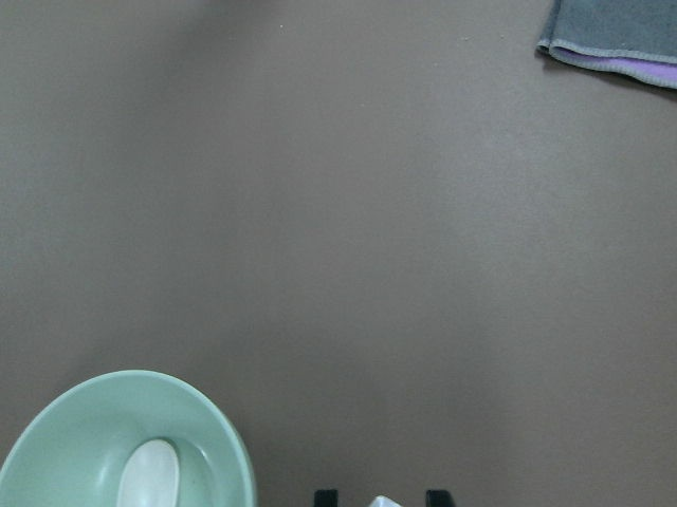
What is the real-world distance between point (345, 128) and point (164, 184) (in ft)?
0.453

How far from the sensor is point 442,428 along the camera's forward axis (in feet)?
0.897

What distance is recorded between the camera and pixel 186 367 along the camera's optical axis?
0.307m

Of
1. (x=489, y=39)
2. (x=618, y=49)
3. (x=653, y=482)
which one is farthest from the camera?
(x=489, y=39)

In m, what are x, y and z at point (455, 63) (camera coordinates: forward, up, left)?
(0.358, 0.138, -0.085)

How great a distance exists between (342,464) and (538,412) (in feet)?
0.370

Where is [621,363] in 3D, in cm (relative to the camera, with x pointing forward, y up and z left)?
(27.2, -6.3, -15.7)

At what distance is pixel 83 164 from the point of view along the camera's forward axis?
14.77 inches

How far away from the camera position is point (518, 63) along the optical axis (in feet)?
1.151

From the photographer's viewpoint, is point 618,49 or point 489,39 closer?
point 618,49

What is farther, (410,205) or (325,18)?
(325,18)

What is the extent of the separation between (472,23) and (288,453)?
328mm

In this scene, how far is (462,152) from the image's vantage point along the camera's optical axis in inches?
13.06

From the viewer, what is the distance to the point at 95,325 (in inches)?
12.84

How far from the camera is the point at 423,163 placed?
1.094ft

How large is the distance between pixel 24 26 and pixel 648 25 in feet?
1.681

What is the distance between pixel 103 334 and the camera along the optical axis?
32.3 cm

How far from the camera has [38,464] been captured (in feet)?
0.838

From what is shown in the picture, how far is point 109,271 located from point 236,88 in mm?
167

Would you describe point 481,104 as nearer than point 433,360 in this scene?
No

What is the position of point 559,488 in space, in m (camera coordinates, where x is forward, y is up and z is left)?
(0.255, -0.124, -0.115)

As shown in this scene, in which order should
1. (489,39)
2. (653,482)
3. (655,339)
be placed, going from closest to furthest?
(653,482) → (655,339) → (489,39)

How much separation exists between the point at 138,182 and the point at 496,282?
262mm
